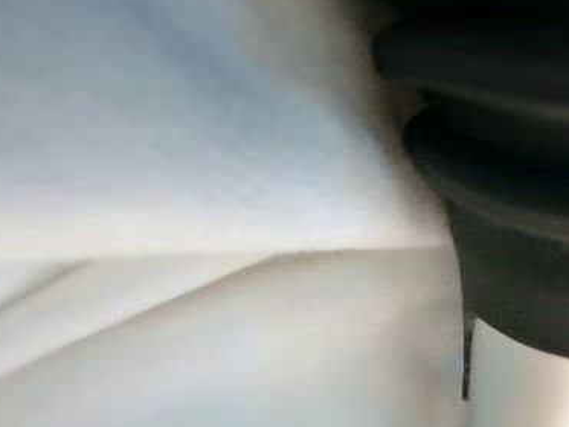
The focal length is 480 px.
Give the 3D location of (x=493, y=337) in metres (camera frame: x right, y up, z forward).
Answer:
(0.037, -0.022, 0.082)

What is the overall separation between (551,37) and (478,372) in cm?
6.4

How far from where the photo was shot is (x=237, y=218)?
6.2cm

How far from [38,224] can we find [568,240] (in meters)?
0.066

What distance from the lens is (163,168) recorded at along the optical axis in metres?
0.062

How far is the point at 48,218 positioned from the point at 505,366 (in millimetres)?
78

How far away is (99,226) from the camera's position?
0.059m

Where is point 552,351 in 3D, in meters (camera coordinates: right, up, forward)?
(0.043, -0.022, 0.075)

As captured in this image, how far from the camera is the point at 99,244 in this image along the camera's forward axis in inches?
2.37

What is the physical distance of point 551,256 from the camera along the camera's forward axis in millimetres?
66

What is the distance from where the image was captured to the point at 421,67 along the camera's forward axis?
0.064m

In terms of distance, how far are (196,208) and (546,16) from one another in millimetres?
46

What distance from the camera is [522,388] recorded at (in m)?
0.084

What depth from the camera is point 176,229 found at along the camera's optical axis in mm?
61

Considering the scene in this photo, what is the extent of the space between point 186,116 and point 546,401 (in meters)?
0.079

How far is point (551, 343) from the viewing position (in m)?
0.075

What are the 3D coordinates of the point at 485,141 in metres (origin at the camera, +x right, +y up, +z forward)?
(0.027, 0.009, 0.064)

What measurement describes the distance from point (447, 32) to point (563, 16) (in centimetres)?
1.2
